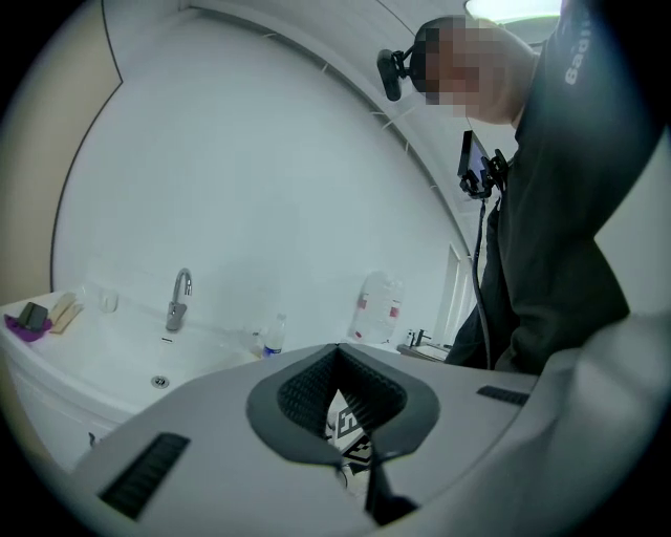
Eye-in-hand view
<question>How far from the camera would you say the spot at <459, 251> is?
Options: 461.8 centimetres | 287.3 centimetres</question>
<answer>287.3 centimetres</answer>
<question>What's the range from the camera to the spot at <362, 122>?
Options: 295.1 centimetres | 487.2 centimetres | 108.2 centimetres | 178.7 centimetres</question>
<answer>108.2 centimetres</answer>
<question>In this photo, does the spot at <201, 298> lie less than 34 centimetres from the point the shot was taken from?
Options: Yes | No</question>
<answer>No</answer>
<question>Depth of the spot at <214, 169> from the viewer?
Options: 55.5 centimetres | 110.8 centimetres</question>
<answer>55.5 centimetres</answer>
